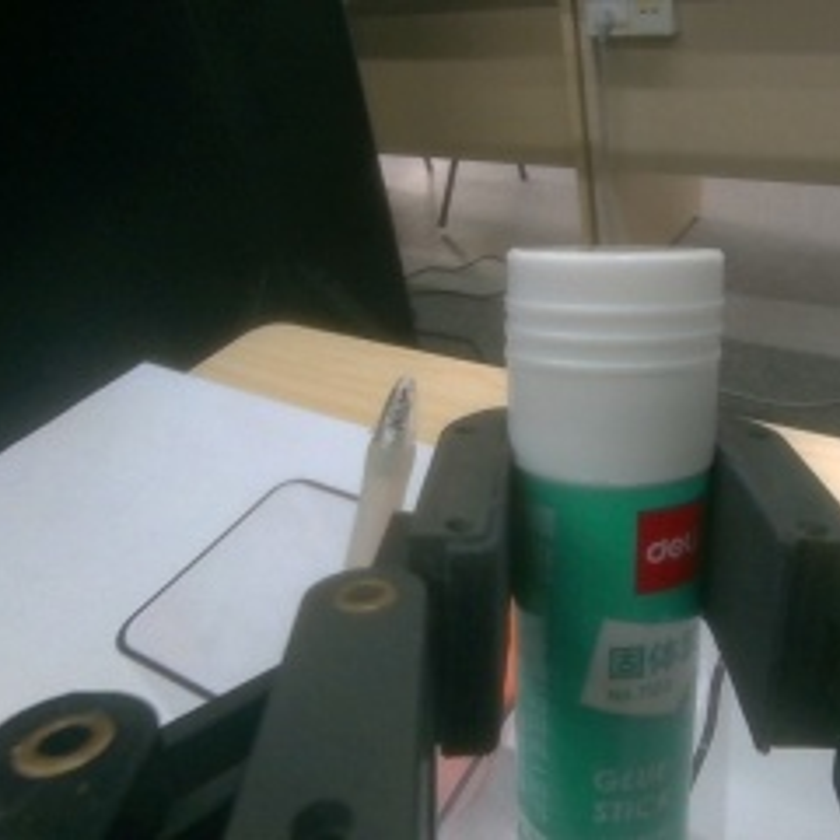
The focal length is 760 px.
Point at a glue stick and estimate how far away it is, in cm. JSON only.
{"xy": [614, 309], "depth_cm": 6.9}
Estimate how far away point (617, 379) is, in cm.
7.1
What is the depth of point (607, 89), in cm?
152.9
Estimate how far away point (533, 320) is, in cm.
7.2
